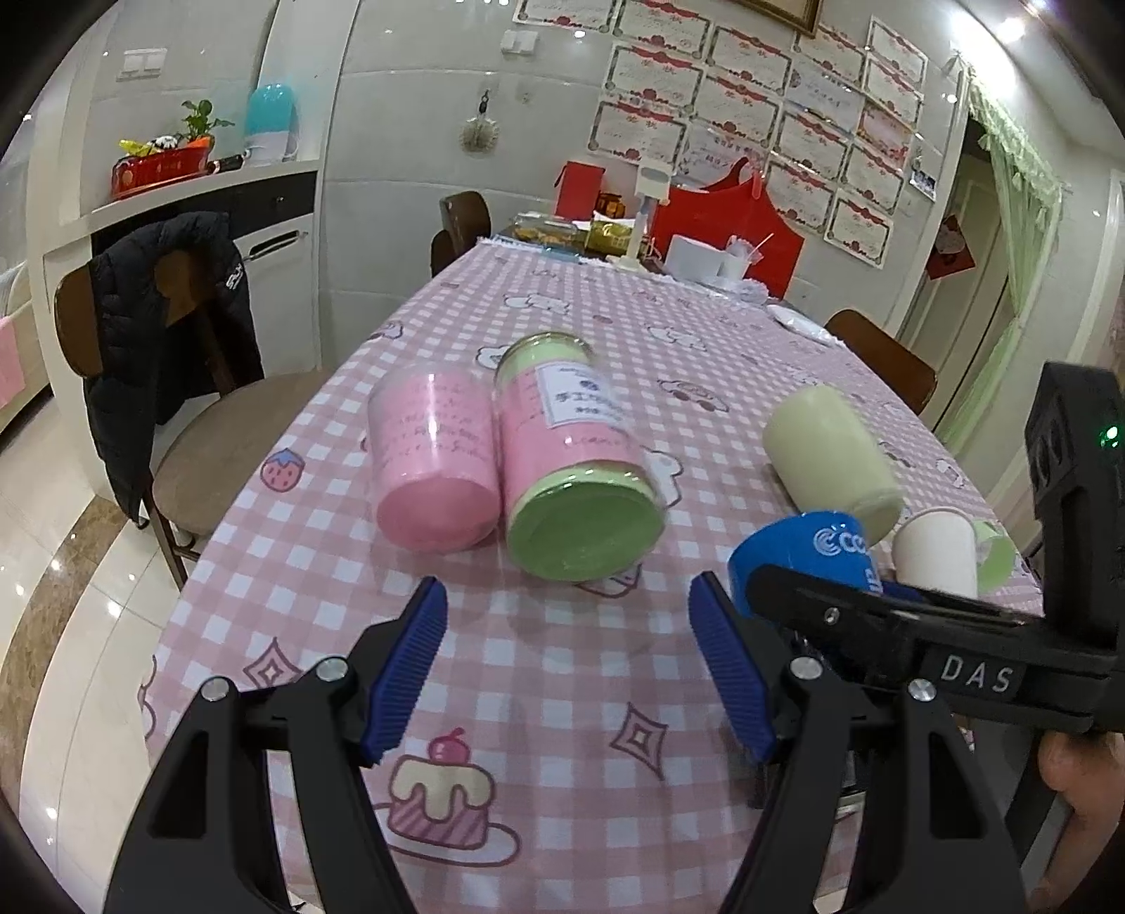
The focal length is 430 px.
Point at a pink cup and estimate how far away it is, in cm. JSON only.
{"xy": [431, 436], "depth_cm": 16.9}
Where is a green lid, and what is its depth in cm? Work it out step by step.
Position in the image: (588, 528)
Edges: (508, 521), (662, 529)
Span in the image = sqrt((662 - 508)**2 + (529 - 521)**2) = 154 px
True span ~ 6.4 cm
Depth = focal length * true span / span in the image = 430 * 6.4 / 154 = 17.9 cm
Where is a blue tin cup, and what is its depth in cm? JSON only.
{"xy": [822, 544], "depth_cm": 13.8}
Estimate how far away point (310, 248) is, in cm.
111.0
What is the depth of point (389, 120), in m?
0.912
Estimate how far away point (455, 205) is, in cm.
72.4
